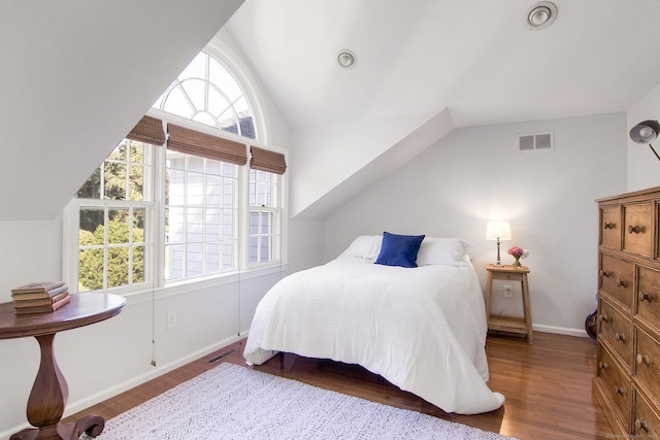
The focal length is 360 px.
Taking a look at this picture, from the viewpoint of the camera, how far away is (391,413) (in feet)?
6.70

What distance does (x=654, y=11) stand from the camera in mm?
2213

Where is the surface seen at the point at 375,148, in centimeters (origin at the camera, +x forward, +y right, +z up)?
(358, 46, 71)

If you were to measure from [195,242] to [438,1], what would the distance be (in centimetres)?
257

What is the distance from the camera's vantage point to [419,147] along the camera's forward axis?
399 centimetres

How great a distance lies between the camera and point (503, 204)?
3777 millimetres

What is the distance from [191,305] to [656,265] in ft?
9.26

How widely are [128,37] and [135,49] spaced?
0.20 ft

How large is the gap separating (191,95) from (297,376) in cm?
232

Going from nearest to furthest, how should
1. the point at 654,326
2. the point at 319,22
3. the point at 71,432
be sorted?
the point at 654,326 < the point at 71,432 < the point at 319,22

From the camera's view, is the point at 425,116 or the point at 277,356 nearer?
the point at 277,356

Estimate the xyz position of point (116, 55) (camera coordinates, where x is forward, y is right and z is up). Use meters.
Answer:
(1.35, -0.81, 0.63)

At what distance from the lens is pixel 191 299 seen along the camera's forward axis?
111 inches

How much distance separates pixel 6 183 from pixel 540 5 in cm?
315

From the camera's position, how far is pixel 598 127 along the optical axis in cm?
344

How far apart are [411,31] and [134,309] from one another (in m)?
2.82

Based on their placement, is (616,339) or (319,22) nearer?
(616,339)

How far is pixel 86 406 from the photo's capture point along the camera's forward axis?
6.87 feet

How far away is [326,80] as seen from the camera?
3.34m

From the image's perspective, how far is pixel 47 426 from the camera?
164 centimetres

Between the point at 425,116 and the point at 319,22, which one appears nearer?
the point at 319,22

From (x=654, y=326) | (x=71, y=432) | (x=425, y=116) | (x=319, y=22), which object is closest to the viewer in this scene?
(x=654, y=326)

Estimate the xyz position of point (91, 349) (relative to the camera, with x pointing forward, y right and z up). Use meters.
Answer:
(2.13, -1.43, -0.78)
